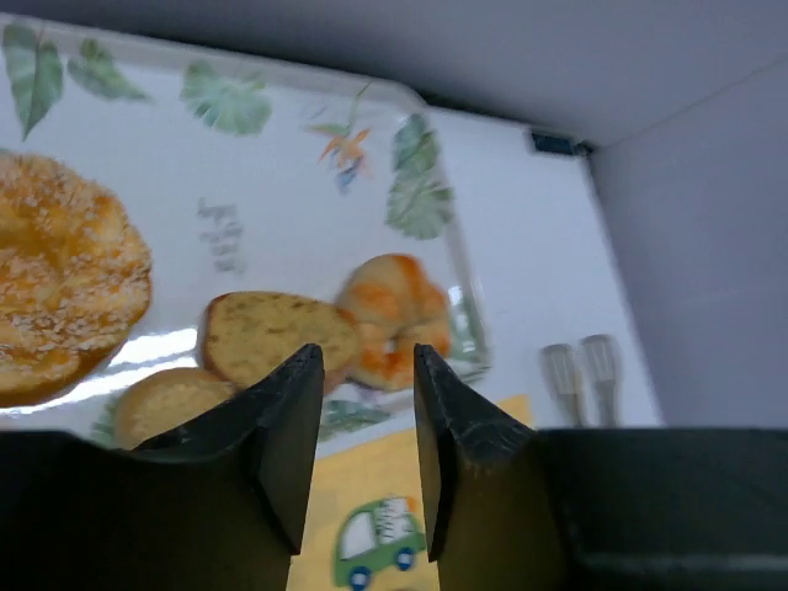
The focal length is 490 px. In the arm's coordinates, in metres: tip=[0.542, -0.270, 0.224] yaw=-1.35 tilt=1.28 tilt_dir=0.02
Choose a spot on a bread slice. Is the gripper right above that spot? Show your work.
Bread slice: pixel (255, 329)
Where the gripper would land: (218, 403)
Error right in the image ≈ 0.018 m
Error up in the image ≈ 0.047 m
Image right, in the arm's axes = (cos(yaw), sin(yaw)) = (cos(-1.35), sin(-1.35)) = (0.219, -0.976)
Image up, in the arm's axes = (-sin(yaw), cos(yaw)) = (0.976, 0.219)
Move = error right × image right + error up × image up = 0.018 × (0.219, -0.976) + 0.047 × (0.976, 0.219) = (0.050, -0.007) m
Target = tip + move = (0.542, -0.270) + (0.050, -0.007) = (0.592, -0.277) m
Length of the move = √(0.050² + (-0.007)²) = 0.050 m
Lined up (within 0.02 m)? 0.050 ≥ 0.02, so no
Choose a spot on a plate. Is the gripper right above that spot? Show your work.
Plate: pixel (261, 172)
Where the gripper would land: (218, 403)
Error right in the image ≈ 0.018 m
Error up in the image ≈ 0.172 m
Image right, in the arm's axes = (cos(yaw), sin(yaw)) = (cos(-1.35), sin(-1.35)) = (0.219, -0.976)
Image up, in the arm's axes = (-sin(yaw), cos(yaw)) = (0.976, 0.219)
Move = error right × image right + error up × image up = 0.018 × (0.219, -0.976) + 0.172 × (0.976, 0.219) = (0.172, 0.020) m
Target = tip + move = (0.542, -0.270) + (0.172, 0.020) = (0.714, -0.250) m
Length of the move = √(0.172² + 0.020²) = 0.173 m
Lined up (within 0.02 m)? 0.173 ≥ 0.02, so no
